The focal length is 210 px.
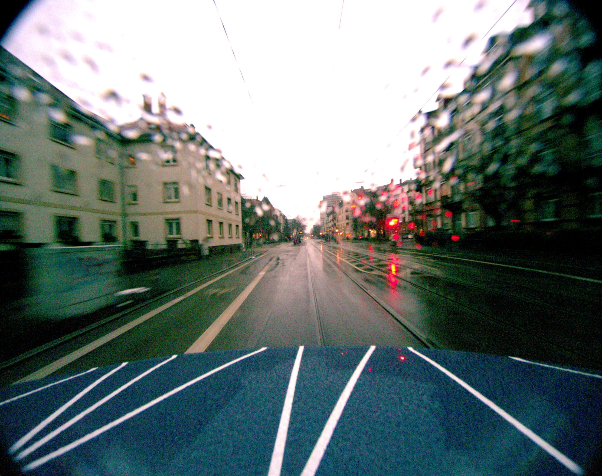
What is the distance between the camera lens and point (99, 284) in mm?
5052

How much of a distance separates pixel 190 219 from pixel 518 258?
68.2ft

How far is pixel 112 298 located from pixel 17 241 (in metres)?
11.3

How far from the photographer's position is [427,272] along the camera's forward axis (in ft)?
27.7

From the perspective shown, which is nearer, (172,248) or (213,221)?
(172,248)

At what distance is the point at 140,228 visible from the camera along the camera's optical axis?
1744 centimetres

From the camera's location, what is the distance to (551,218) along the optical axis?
48.6 feet

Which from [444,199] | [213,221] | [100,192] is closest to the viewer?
[100,192]

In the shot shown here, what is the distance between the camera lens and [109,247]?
1589cm

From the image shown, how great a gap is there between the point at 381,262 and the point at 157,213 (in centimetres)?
1757

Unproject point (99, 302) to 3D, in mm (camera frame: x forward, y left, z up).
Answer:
(5057, 4842, -1491)

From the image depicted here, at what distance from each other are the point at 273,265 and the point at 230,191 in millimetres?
15490

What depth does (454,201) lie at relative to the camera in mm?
23126

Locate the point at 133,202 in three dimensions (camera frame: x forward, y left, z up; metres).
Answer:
(17.87, 14.24, 3.22)

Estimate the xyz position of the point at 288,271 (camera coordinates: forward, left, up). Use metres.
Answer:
(10.60, 0.69, -1.55)

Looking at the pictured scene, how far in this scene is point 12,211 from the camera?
35.1 ft

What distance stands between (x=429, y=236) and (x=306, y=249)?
539 inches

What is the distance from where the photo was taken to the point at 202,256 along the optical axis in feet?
57.2

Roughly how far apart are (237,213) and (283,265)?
17630 mm

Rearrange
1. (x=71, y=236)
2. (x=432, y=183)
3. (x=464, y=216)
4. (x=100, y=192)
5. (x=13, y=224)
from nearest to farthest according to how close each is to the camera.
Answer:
(x=13, y=224) → (x=71, y=236) → (x=100, y=192) → (x=464, y=216) → (x=432, y=183)

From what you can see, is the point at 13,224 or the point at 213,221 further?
the point at 213,221

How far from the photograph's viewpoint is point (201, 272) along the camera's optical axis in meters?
11.1

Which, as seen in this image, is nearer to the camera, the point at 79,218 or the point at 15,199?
the point at 15,199
